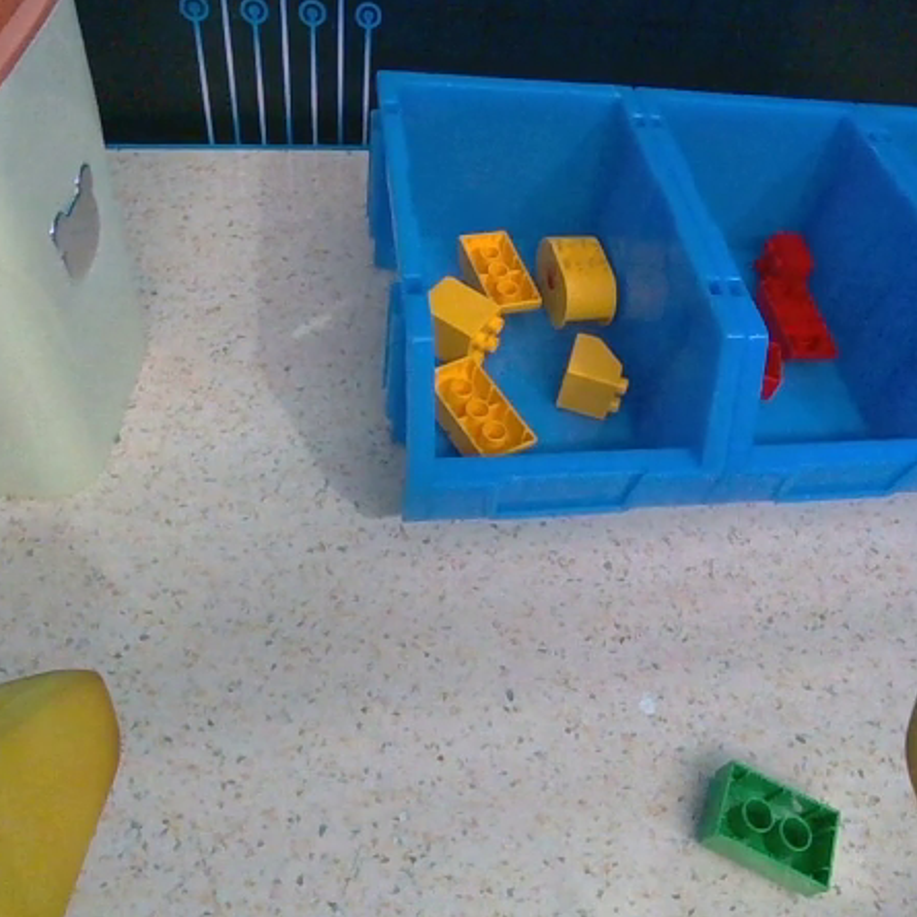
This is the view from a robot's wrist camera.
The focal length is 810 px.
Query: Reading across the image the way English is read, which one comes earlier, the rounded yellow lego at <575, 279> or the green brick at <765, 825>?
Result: The rounded yellow lego
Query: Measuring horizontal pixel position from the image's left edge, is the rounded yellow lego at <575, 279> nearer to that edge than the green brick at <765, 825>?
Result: Yes
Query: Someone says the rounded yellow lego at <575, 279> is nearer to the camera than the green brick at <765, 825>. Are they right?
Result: No
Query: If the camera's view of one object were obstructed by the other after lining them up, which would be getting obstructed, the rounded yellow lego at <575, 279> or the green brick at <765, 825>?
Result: The rounded yellow lego
